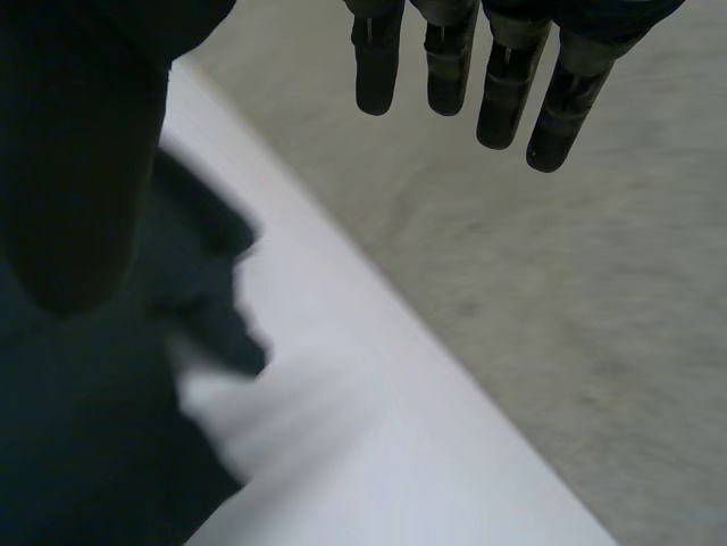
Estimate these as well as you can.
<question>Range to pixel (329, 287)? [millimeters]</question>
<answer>590 mm</answer>
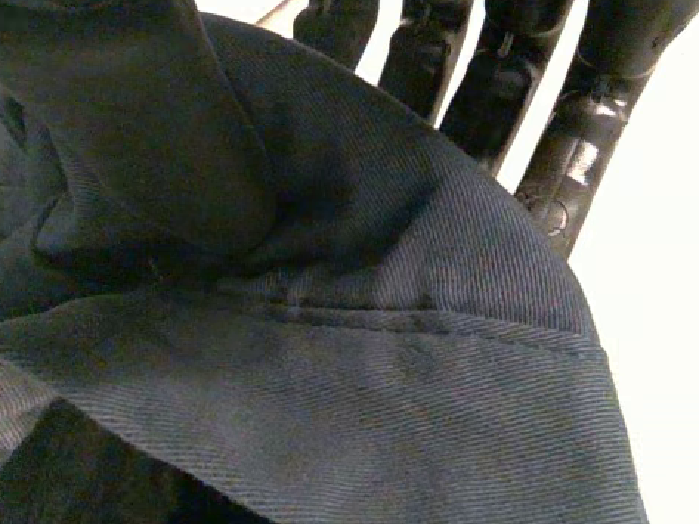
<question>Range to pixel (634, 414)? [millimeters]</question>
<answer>631 mm</answer>
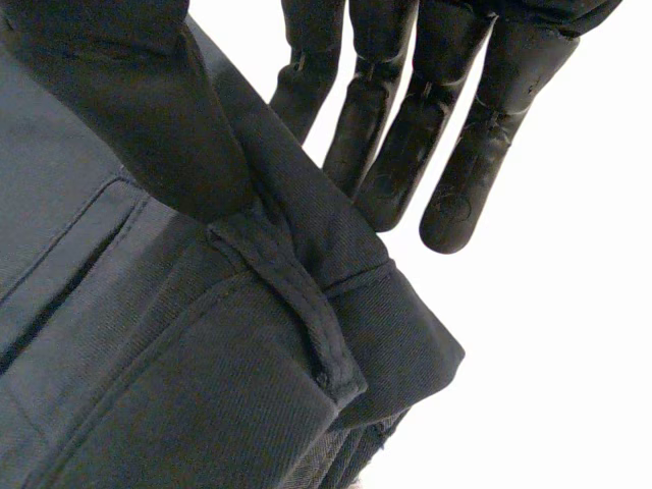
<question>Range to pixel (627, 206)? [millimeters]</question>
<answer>476 mm</answer>
